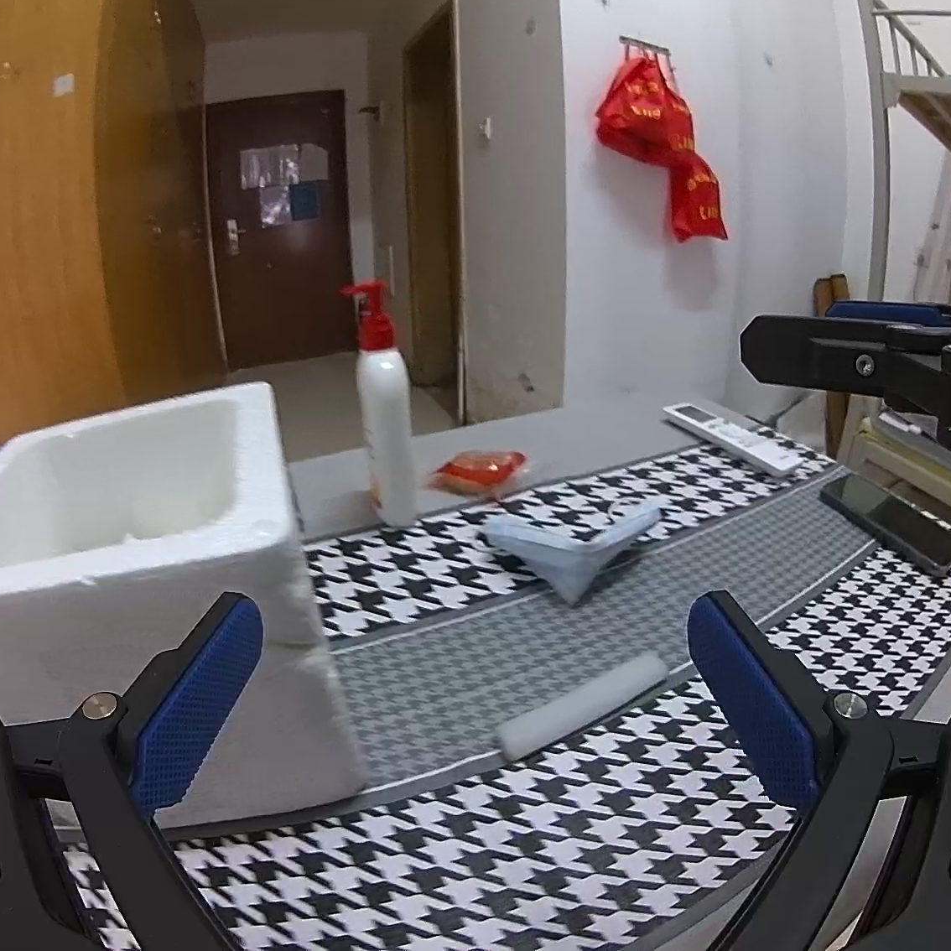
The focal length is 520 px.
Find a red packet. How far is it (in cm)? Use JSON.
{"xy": [479, 471], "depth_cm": 47.3}
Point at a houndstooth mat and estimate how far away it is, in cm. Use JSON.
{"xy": [554, 826], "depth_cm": 19.3}
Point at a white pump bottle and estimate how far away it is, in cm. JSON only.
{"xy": [387, 432], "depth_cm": 39.3}
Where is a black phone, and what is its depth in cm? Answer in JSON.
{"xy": [894, 524], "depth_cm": 36.0}
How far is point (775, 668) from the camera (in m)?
0.075
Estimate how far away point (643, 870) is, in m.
0.164
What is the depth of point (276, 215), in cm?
330.0
